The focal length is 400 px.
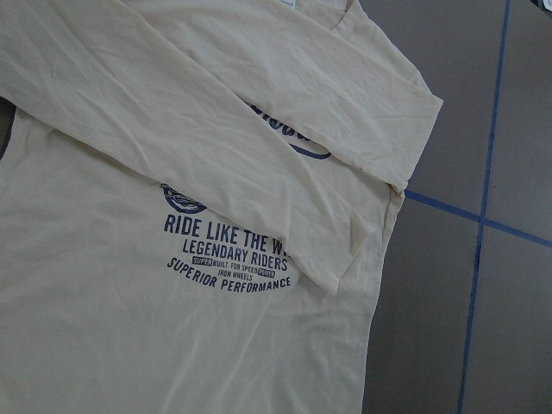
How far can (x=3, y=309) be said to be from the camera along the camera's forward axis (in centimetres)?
30.4

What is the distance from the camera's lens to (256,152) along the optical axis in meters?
0.414

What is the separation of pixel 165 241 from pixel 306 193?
162 millimetres

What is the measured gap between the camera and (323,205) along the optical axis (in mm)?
450

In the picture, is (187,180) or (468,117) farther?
(468,117)

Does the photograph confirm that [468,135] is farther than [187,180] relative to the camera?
Yes

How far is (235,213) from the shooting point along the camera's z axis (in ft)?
1.309

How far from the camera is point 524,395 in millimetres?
637

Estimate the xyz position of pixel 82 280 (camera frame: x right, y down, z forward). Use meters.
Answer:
(-0.160, 0.059, 0.330)

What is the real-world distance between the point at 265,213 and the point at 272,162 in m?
0.055

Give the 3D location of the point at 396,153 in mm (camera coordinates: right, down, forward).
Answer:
(150, -71, 503)

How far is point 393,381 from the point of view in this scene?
0.498m

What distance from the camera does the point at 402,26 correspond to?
52.9cm

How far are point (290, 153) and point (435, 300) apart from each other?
0.291 metres

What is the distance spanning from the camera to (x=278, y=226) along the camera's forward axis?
42.1cm

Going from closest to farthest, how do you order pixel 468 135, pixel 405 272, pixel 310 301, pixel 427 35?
1. pixel 310 301
2. pixel 405 272
3. pixel 427 35
4. pixel 468 135

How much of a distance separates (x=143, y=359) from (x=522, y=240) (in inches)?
23.54

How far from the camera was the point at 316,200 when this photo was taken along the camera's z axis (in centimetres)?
44.8

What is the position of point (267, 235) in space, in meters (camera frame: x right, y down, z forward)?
(-0.009, 0.027, 0.416)

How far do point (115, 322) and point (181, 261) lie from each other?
7.5 centimetres

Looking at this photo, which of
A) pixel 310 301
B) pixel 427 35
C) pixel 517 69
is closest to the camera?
pixel 310 301

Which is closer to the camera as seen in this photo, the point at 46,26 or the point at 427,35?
the point at 46,26

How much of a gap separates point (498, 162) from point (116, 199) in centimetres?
56.0
